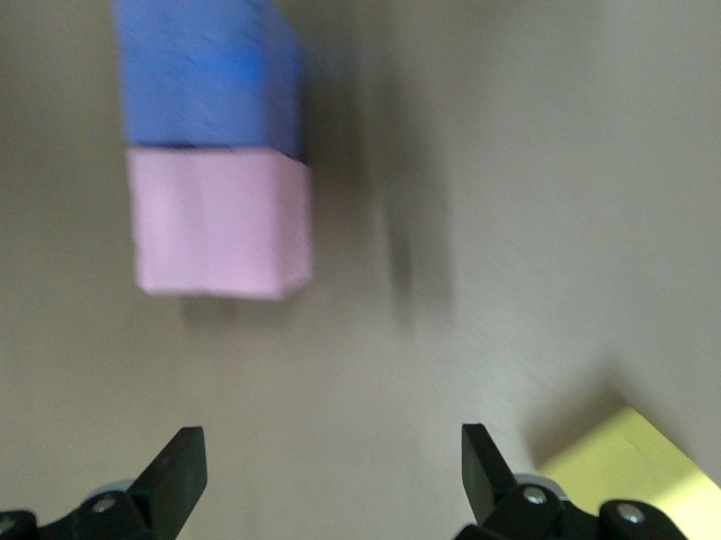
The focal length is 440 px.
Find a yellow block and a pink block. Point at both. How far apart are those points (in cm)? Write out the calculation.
Yellow block: at (624, 460), depth ≈ 20.5 cm
Pink block: at (221, 216), depth ≈ 17.5 cm
Difference across the image ≈ 21.3 cm
Depth difference = 20.5 - 17.5 = 3.0 cm
Total distance = √(difference across the image² + depth difference²) = √(21.3² + 3.0²) = 21.5 cm
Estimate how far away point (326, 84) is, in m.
0.223
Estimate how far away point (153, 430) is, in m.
0.260
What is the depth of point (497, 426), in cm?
23.8
